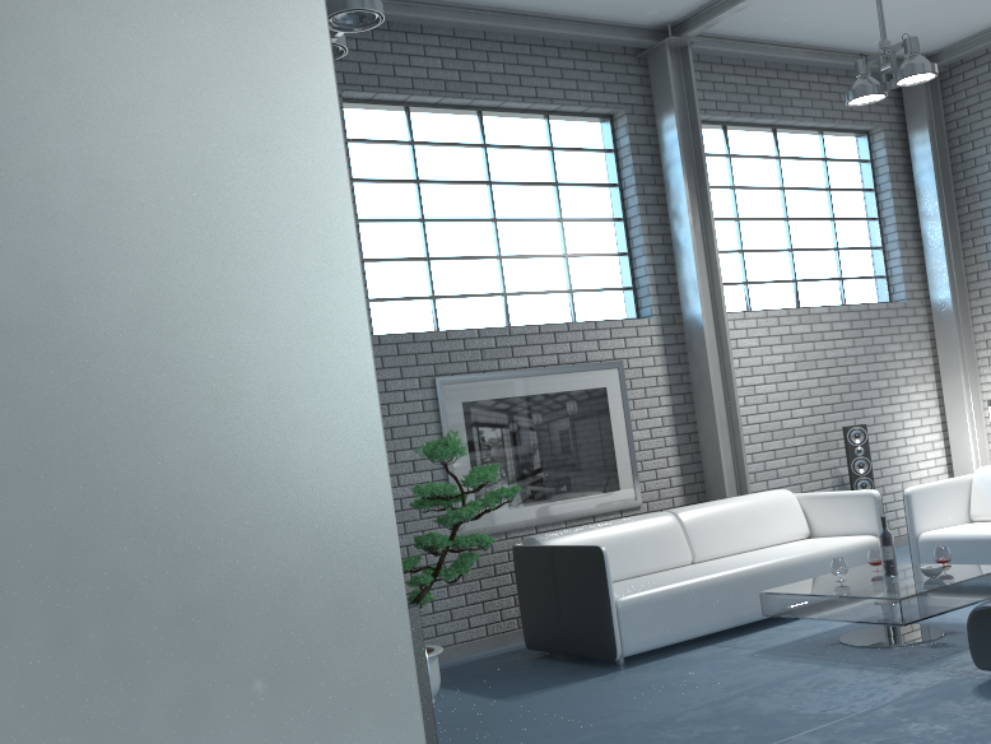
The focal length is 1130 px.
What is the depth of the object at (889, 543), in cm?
589.2
